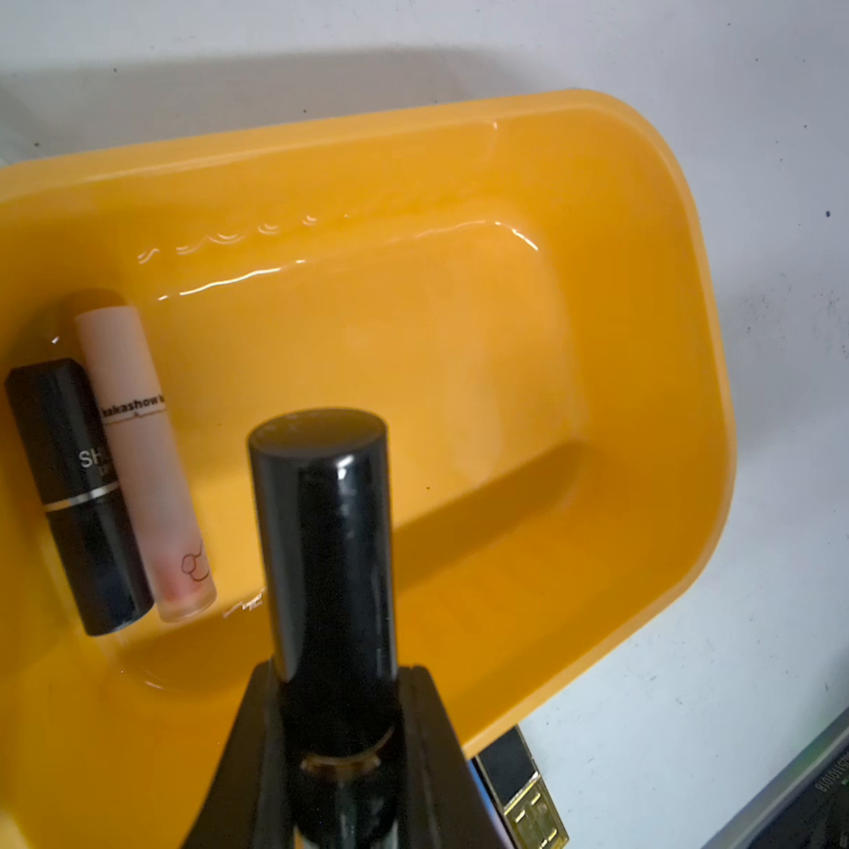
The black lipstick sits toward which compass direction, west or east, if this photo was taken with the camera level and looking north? West
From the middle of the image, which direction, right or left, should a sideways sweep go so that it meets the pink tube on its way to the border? Left
